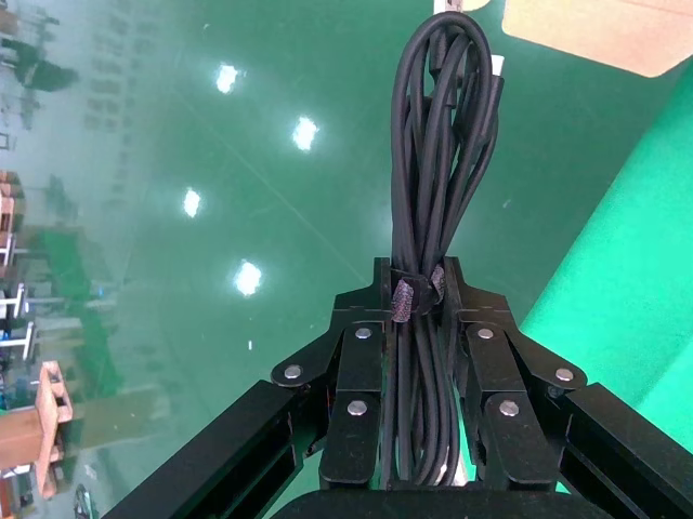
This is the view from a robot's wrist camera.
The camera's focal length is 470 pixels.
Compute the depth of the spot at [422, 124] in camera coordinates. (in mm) Approximately 145 mm.
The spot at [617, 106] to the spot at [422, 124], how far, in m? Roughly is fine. Around 0.28 m.
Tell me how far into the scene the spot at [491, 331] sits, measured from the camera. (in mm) I'd estimate 119 mm.
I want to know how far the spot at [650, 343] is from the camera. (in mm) The spot at [650, 343] sits about 337 mm away.
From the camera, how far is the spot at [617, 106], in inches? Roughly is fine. That's 14 in.
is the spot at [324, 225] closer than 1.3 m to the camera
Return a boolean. true
